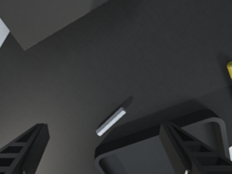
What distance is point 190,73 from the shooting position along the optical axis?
5.54 inches

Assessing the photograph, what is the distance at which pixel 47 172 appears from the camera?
0.180m

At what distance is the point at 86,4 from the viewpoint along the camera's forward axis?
8.9 centimetres

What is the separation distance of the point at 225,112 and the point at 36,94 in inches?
6.88

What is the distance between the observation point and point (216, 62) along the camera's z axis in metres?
0.138

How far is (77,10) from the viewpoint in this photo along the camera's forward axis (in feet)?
0.294

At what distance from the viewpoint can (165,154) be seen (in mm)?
178

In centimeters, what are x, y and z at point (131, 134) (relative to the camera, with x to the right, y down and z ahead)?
(1.5, 4.7, 16.4)

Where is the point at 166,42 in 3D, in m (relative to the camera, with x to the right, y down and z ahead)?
(0.038, -0.034, 0.127)

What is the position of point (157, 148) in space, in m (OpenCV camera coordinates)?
(0.042, 0.063, 0.173)

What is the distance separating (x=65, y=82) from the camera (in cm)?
13.3

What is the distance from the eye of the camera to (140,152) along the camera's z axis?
17.4 cm

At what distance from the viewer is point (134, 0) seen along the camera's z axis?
11.1cm
